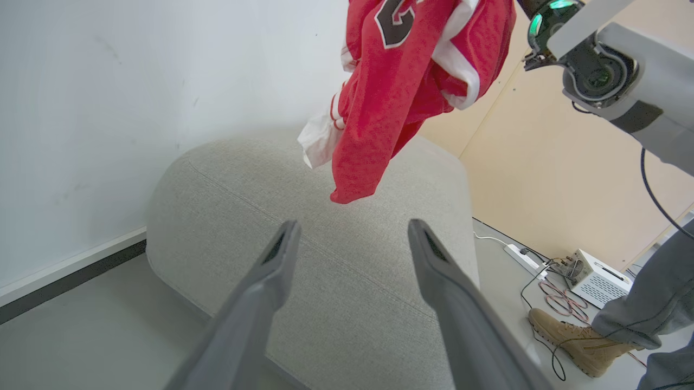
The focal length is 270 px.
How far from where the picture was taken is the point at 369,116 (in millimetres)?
249

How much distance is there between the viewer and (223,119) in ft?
2.04

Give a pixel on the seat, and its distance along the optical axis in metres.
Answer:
[326,260], 0.362 metres

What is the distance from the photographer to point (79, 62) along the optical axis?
1.085ft

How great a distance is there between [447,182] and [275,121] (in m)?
0.54

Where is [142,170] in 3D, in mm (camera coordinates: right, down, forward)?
(-393, -68, 499)

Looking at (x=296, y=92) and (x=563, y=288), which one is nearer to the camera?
(x=296, y=92)

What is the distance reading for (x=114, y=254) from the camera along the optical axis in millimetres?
524

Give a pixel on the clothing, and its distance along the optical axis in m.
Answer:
(396, 92), 0.236 m

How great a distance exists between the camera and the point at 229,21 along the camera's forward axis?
0.50 metres

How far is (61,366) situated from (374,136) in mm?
590

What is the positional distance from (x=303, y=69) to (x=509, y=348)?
88.2cm

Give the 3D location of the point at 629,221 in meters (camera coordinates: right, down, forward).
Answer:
(1.456, 0.081, 1.304)

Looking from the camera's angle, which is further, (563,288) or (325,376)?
(563,288)

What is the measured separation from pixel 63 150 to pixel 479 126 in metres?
1.67

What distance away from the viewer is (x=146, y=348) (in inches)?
18.08

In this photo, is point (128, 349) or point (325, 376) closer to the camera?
point (325, 376)

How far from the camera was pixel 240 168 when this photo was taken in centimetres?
42.4

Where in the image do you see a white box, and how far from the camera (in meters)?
[597, 277], 1.158 meters

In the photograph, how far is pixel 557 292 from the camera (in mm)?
1194
